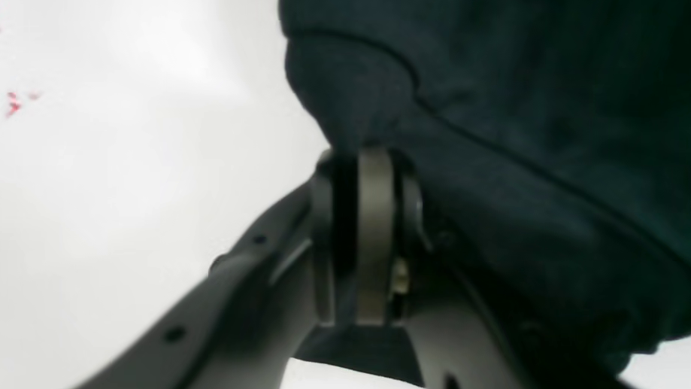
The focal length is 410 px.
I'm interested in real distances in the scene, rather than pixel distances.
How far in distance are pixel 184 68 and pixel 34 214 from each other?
0.373ft

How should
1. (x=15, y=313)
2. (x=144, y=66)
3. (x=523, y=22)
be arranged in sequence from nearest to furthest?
(x=523, y=22) < (x=144, y=66) < (x=15, y=313)

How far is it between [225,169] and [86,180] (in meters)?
0.070

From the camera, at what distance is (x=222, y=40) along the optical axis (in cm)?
14.9

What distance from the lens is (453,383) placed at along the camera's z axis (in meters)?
0.077

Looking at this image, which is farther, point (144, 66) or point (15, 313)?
point (15, 313)

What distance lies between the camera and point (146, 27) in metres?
0.155

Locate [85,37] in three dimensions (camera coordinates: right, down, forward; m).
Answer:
(-0.102, -0.061, 0.163)

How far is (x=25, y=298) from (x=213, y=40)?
0.178 metres

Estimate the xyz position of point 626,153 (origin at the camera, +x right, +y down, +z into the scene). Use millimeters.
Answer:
(89, -13, 125)

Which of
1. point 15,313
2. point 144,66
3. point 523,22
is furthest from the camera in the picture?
point 15,313

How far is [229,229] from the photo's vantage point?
6.80 inches

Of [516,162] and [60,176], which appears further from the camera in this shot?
[60,176]

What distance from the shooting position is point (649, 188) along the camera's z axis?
12.6 centimetres

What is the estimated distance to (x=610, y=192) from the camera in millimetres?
128

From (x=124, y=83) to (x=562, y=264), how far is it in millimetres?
176

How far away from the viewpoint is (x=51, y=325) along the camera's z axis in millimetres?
221

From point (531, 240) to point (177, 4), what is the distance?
0.149 meters

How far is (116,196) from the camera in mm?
183

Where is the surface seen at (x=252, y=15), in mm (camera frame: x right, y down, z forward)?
(-32, -62, 143)

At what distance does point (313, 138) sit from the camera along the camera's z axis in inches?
5.92

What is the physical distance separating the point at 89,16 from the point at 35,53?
0.033 meters
